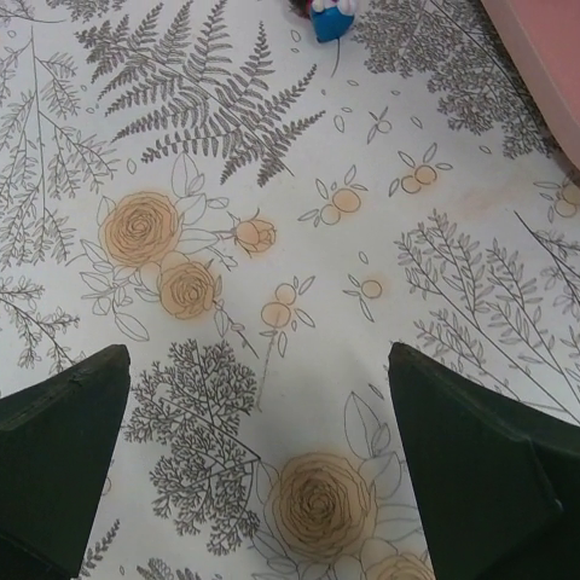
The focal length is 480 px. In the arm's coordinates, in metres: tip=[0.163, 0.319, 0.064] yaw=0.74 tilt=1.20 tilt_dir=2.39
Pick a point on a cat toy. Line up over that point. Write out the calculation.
Cat toy: at (330, 17)
Going straight down, the gripper lands at: (282, 380)
Gap right in the image ≈ 0.028 m
Gap up in the image ≈ 0.169 m
Image right, in the arm's axes = (cos(yaw), sin(yaw)) = (cos(0.74), sin(0.74)) = (0.738, 0.674)
Image up, in the arm's axes = (-sin(yaw), cos(yaw)) = (-0.674, 0.738)
Move = gap right × image right + gap up × image up = 0.028 × (0.738, 0.674) + 0.169 × (-0.674, 0.738) = (-0.093, 0.144) m
Target = tip + move = (0.163, 0.319) + (-0.093, 0.144) = (0.070, 0.463) m
Length of the move = √((-0.093)² + 0.144²) = 0.171 m
Lined up before the move (within 0.02 m)? 0.171 ≥ 0.02, so no
